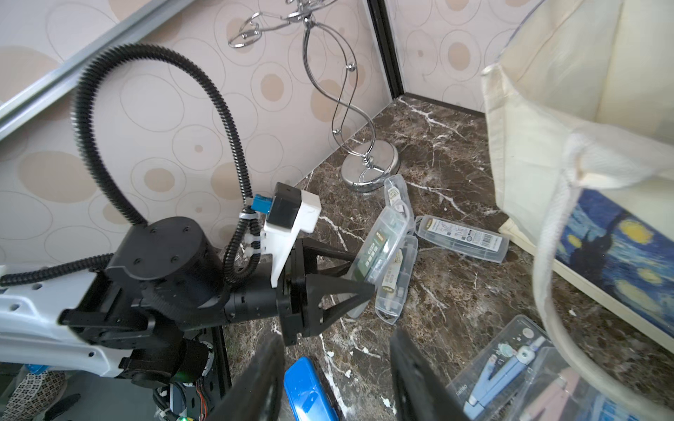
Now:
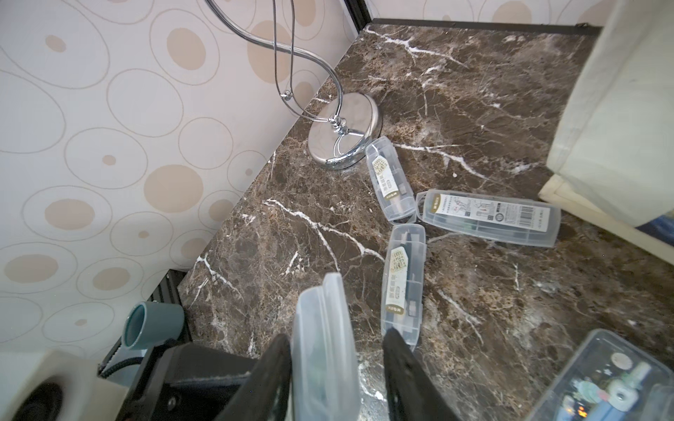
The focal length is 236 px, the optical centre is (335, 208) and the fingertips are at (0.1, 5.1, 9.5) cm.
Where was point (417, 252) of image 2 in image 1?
[410, 255]
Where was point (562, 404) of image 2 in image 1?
[489, 358]
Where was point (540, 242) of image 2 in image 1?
[493, 258]
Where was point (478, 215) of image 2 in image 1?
[456, 235]
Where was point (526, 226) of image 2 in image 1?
[485, 246]
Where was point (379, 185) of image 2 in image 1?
[390, 206]
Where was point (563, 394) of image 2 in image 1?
[491, 353]
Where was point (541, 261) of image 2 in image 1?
[493, 272]
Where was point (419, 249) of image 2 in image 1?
[412, 252]
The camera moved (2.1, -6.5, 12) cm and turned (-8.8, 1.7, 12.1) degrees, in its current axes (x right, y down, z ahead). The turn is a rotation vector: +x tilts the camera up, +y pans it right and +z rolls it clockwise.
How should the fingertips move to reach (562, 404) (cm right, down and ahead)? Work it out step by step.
Same point in image 1: (489, 358)
Lens distortion: small
Without the rotation = (489, 358) rotated by (8.8, -1.7, -12.1) degrees = (491, 279)
Parallax in y = 279 − 404 = -125 px
Pixels from centre = 279 − 208 = 71 px
Depth = (focal length × move down − pixels from centre × move ahead) ÷ parallax = (236 × (-6.5) − 71 × 12) ÷ (-125) = (-1534 − 852) ÷ (-125) = -2386 ÷ (-125) = 19.1 cm
Right of the camera ≈ 18.4 cm
Down from the camera ≈ 14.9 cm
From the fingertips = (right, down, depth) − fingertips = (18.4, 14.9, 19.1) − (0.1, 5.1, 9.5) = (18.3, 9.8, 9.6) cm
Would the fingertips close on that exact spot? no
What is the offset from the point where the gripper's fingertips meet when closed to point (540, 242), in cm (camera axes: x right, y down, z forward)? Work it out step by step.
Same point in image 1: (493, 258)
Lens distortion: small
Without the rotation = (493, 258) rotated by (8.8, -1.7, -12.1) degrees = (485, 188)
Parallax in x = 485 − 540 = -55 px
Pixels from centre = 485 − 335 = 150 px
Depth = (focal length × move right − pixels from centre × move ahead) ÷ parallax = (236 × 2.1 − 150 × 12) ÷ (-55) = (495.6 − 1800) ÷ (-55) = -1304.4 ÷ (-55) = 23.7 cm
Right of the camera ≈ 20.7 cm
Down from the camera ≈ 3.2 cm
From the fingertips = (right, down, depth) − fingertips = (20.7, 3.2, 23.7) − (0.1, 5.1, 9.5) = (20.6, -1.9, 14.2) cm
Would the fingertips close on that exact spot? no
